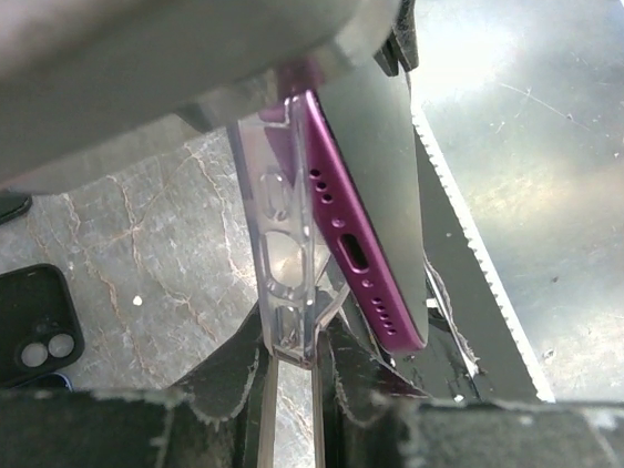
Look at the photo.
Pixel [601, 388] is how far from the camera, in cm? A rough figure will do. Number only.
=> 43
Pixel [87, 234] is how far from the camera, in cm? A rough figure will do. Number only.
=> 36
Pixel [448, 335] is how far from the camera, in cm? A rough figure will do. Number only.
=> 40
Pixel [79, 351] is how far from the camera, in cm? A rough figure will do. Number only.
=> 33
Pixel [218, 153] is how far from the camera, in cm? A rough figure will do. Number only.
=> 41
Pixel [486, 176] is how far from the camera, in cm? A rough figure will do. Number only.
=> 47
